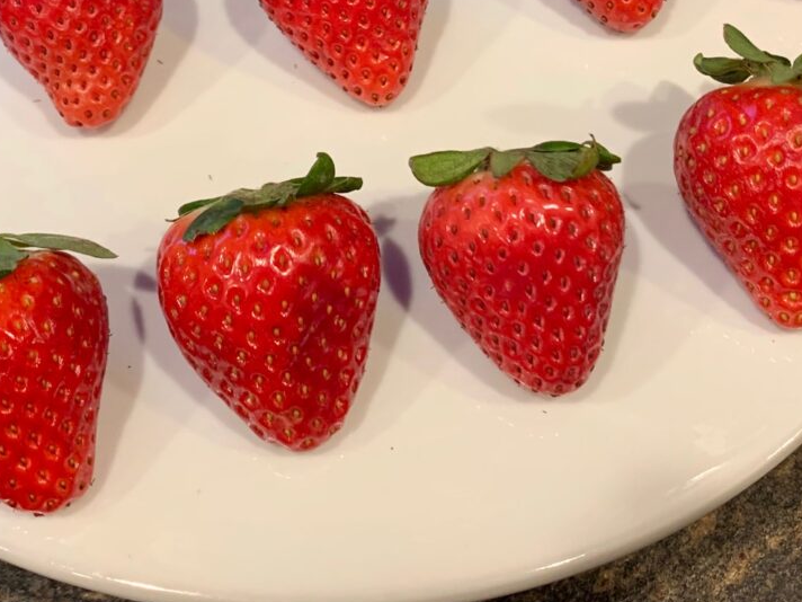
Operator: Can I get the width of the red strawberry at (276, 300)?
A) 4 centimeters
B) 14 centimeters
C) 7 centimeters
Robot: A
